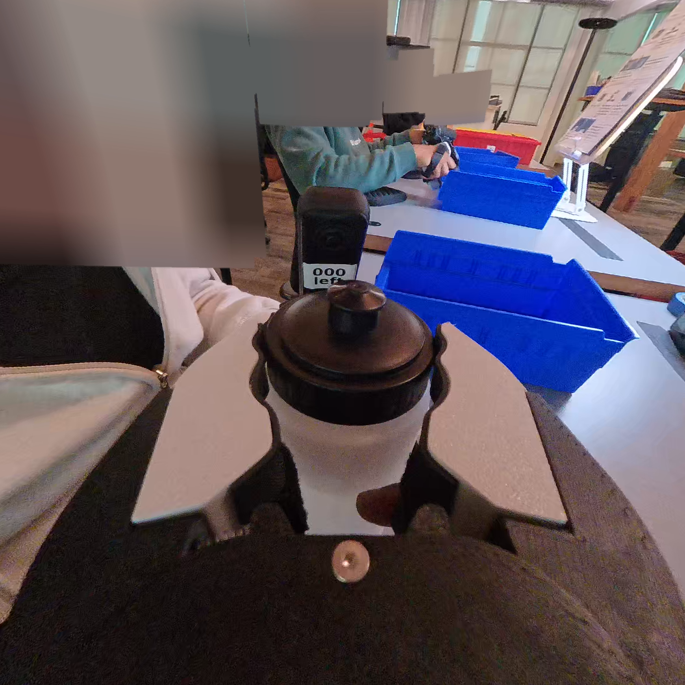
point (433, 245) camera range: 51.5 cm
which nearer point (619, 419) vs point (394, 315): Point (394, 315)
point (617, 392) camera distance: 40.2 cm
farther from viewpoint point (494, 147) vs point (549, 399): Point (494, 147)
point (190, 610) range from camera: 4.5 cm
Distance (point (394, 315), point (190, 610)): 10.1 cm
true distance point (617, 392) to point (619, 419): 5.5 cm
